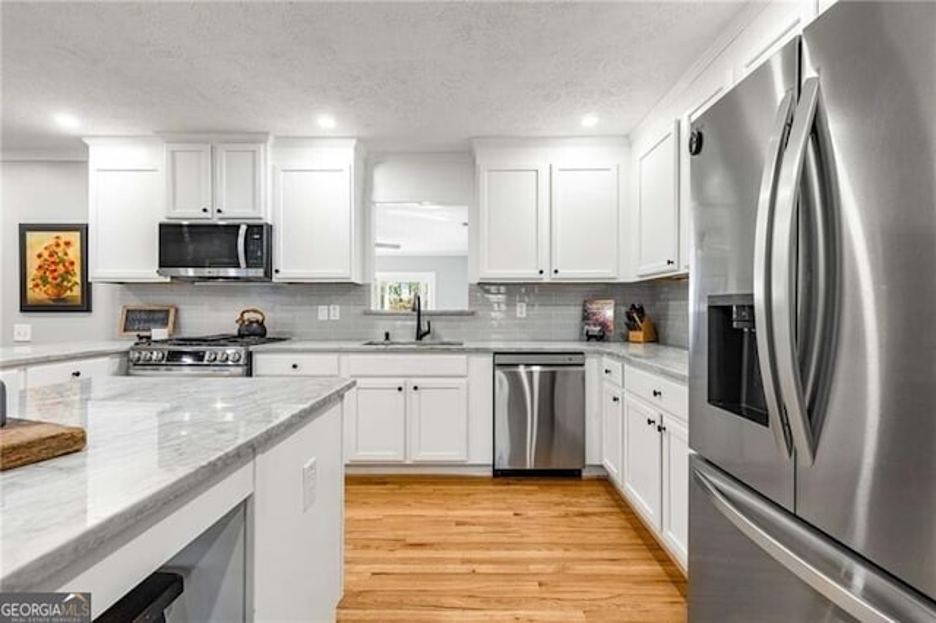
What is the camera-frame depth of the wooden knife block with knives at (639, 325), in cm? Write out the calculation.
Edge pixels: (641, 304), (641, 343)
Actual size across the line of sight ≈ 28.3 cm
Size in pixels = 343 - 304 = 39 px
Focal length ≈ 500 px
Depth = focal length * actual size / size in pixels = 500 * 28.3 / 39 = 362.8 cm
